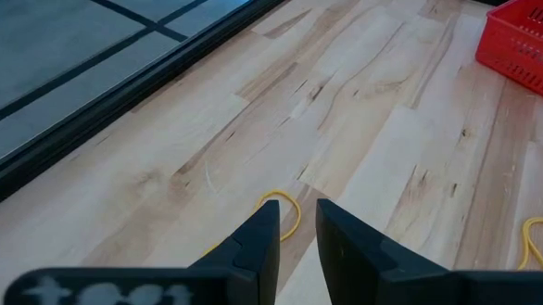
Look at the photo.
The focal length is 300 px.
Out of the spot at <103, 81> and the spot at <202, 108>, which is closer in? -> The spot at <202, 108>
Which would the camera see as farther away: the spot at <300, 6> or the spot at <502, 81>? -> The spot at <300, 6>
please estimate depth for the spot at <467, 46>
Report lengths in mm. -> Roughly 409 mm
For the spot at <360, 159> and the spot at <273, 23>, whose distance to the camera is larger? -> The spot at <273, 23>
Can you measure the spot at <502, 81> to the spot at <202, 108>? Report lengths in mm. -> Roughly 359 mm
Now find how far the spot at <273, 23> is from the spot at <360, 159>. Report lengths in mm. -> Roughly 253 mm
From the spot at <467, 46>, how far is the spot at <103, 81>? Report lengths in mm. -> Roughly 1723 mm
